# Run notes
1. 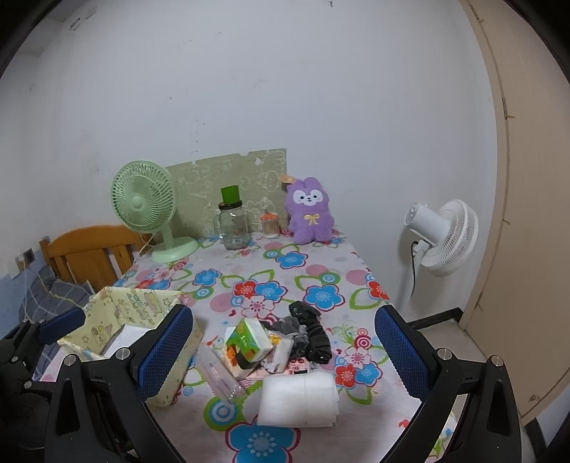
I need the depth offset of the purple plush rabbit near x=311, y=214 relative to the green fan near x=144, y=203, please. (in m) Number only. 0.138
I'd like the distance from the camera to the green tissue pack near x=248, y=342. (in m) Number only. 0.242
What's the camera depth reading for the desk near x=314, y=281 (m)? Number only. 0.463
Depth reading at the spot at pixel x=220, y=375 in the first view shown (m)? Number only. 0.234
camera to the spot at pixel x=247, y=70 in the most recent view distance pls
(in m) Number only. 0.554
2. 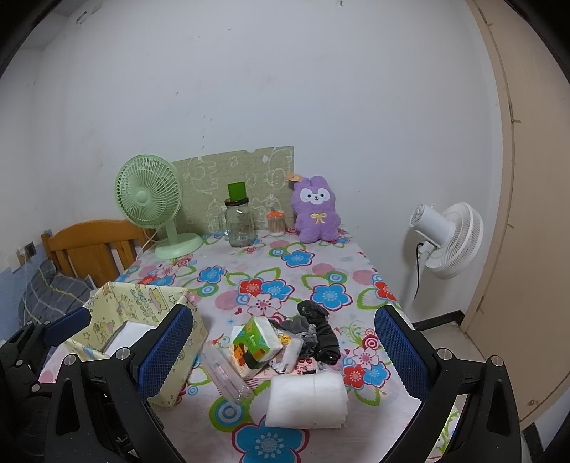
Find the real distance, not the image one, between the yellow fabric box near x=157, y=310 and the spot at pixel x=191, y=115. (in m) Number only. 0.634
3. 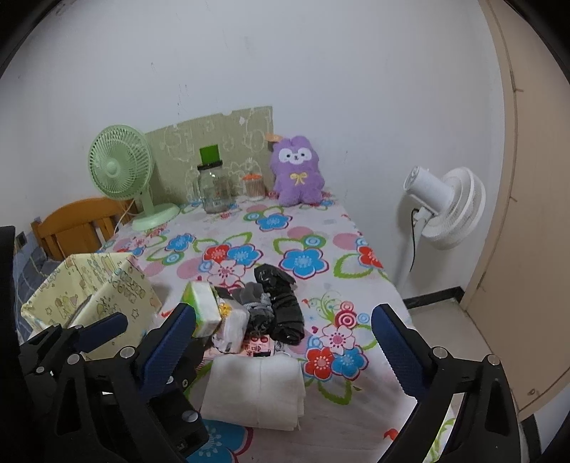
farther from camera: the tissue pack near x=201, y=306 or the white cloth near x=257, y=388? tissue pack
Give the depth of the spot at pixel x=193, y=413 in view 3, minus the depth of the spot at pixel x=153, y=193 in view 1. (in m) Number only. -0.431
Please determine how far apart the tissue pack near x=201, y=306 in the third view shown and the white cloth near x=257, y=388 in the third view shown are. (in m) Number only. 0.091
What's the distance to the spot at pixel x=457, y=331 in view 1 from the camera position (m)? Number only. 0.978
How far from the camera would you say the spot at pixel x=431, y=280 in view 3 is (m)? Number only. 0.970
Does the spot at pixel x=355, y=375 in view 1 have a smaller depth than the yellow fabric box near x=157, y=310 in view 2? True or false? true
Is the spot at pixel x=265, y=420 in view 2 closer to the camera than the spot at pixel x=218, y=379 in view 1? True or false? true
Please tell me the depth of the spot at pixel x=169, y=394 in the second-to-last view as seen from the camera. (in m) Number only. 0.193
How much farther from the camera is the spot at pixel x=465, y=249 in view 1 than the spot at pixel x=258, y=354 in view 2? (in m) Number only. 0.272
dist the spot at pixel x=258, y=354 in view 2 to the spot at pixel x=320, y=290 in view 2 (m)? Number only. 0.226
